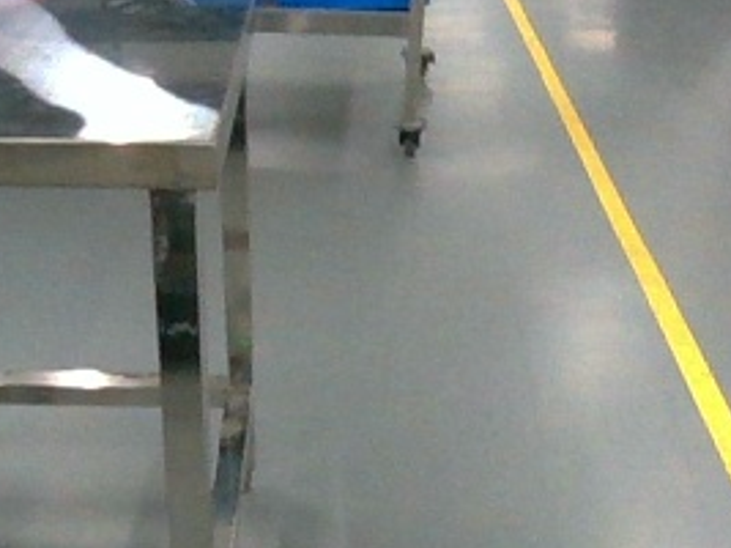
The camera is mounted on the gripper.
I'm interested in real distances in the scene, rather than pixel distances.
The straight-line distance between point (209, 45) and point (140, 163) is 28 cm.
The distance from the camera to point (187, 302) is 90 cm.
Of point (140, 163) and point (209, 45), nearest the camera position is point (140, 163).
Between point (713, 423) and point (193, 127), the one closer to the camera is point (193, 127).
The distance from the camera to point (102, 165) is 83 cm.
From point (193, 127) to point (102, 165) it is 8 cm.
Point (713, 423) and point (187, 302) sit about 132 cm from each other.
